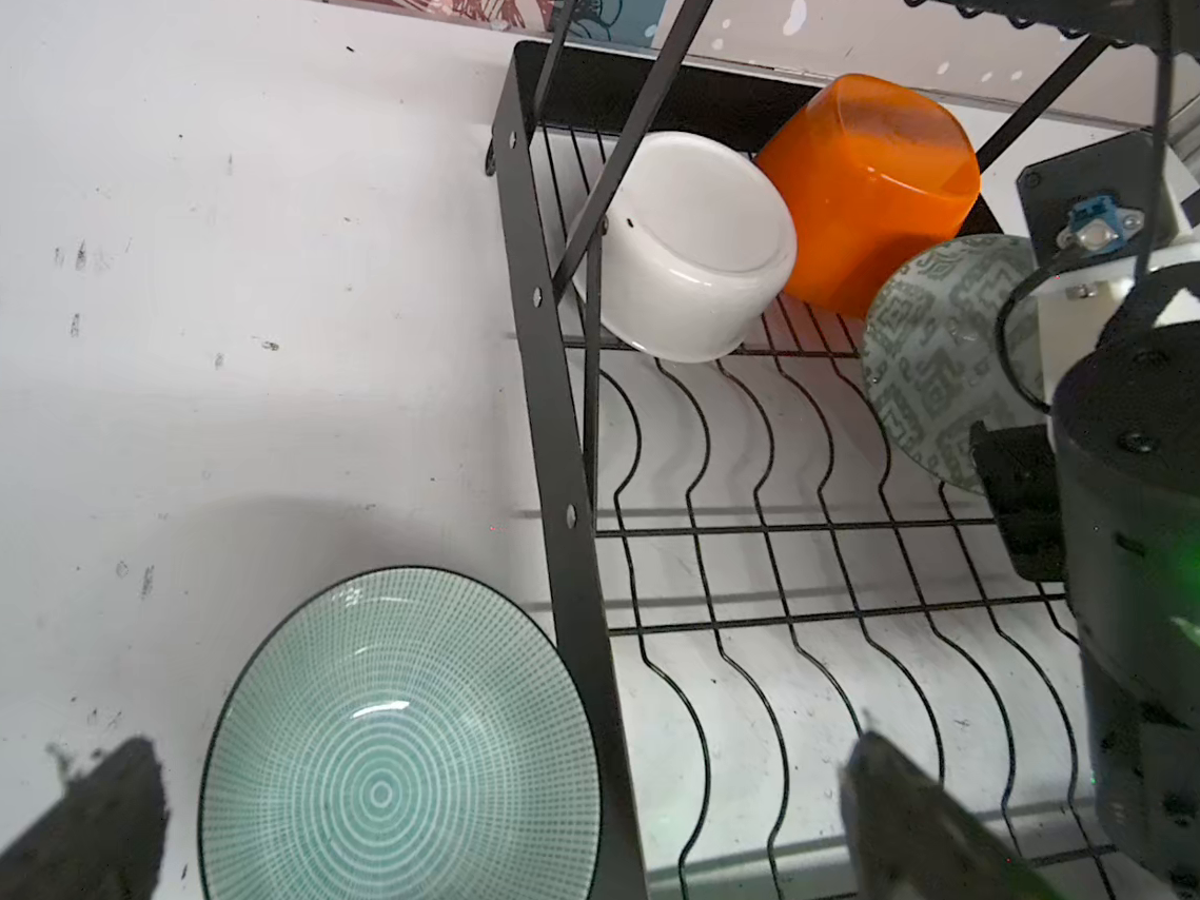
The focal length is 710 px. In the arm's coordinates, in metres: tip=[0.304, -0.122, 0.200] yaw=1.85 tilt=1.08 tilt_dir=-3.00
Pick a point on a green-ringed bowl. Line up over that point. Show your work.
Green-ringed bowl: at (389, 796)
Going straight down, the gripper lands at: (371, 839)
Offset right in the image ≈ 0.004 m
Offset up in the image ≈ 0.011 m
Image right, in the arm's axes = (cos(yaw), sin(yaw)) = (cos(1.85), sin(1.85)) = (-0.276, 0.961)
Image up, in the arm's axes = (-sin(yaw), cos(yaw)) = (-0.961, -0.276)
Move = offset right × image right + offset up × image up = 0.004 × (-0.276, 0.961) + 0.011 × (-0.961, -0.276) = (-0.012, 0.001) m
New position = tip + move = (0.304, -0.122) + (-0.012, 0.001) = (0.292, -0.121) m
Distance to move = √((-0.012)² + 0.001²) = 0.012 m
Lined up before moving (within 0.02 m)? 0.012 < 0.02, so yes
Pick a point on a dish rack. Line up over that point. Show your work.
Dish rack: at (570, 511)
Going straight down, the gripper lands at: (371, 839)
Offset right in the image ≈ 0.062 m
Offset up in the image ≈ 0.096 m
Image right, in the arm's axes = (cos(yaw), sin(yaw)) = (cos(1.85), sin(1.85)) = (-0.276, 0.961)
Image up, in the arm's axes = (-sin(yaw), cos(yaw)) = (-0.961, -0.276)
Move = offset right × image right + offset up × image up = 0.062 × (-0.276, 0.961) + 0.096 × (-0.961, -0.276) = (-0.109, 0.033) m
New position = tip + move = (0.304, -0.122) + (-0.109, 0.033) = (0.195, -0.089) m
Distance to move = √((-0.109)² + 0.033²) = 0.114 m
Lined up before moving (within 0.02 m)? 0.114 ≥ 0.02, so no
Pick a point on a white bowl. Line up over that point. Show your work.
White bowl: at (691, 248)
Going straight down, the gripper lands at: (371, 839)
Offset right in the image ≈ 0.121 m
Offset up in the image ≈ 0.212 m
Image right, in the arm's axes = (cos(yaw), sin(yaw)) = (cos(1.85), sin(1.85)) = (-0.276, 0.961)
Image up, in the arm's axes = (-sin(yaw), cos(yaw)) = (-0.961, -0.276)
Move = offset right × image right + offset up × image up = 0.121 × (-0.276, 0.961) + 0.212 × (-0.961, -0.276) = (-0.237, 0.058) m
New position = tip + move = (0.304, -0.122) + (-0.237, 0.058) = (0.067, -0.064) m
Distance to move = √((-0.237)² + 0.058²) = 0.244 m
Lined up before moving (within 0.02 m)? 0.244 ≥ 0.02, so no
